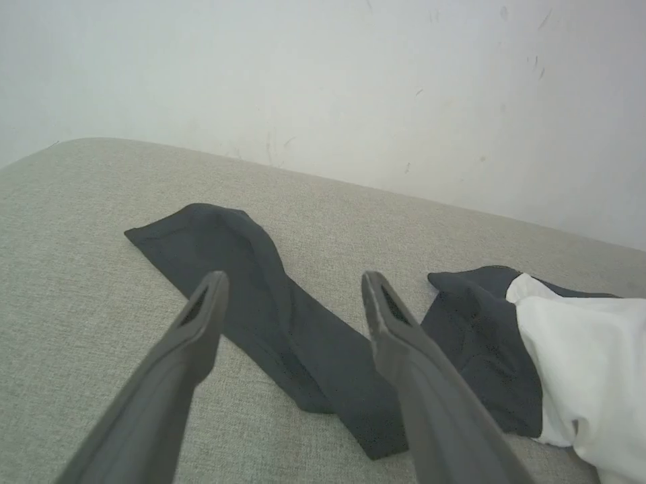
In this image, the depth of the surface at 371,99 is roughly 53 centimetres.
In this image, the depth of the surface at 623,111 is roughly 53 centimetres.
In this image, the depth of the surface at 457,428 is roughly 6 centimetres.
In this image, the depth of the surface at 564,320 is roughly 20 centimetres.
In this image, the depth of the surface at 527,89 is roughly 52 centimetres.
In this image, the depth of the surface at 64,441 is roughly 16 centimetres.
